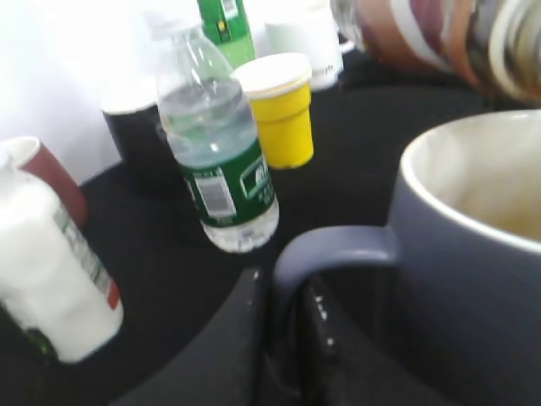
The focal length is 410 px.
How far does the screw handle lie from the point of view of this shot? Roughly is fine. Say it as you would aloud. no screw handle visible
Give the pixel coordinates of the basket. no basket in this image
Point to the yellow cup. (280,110)
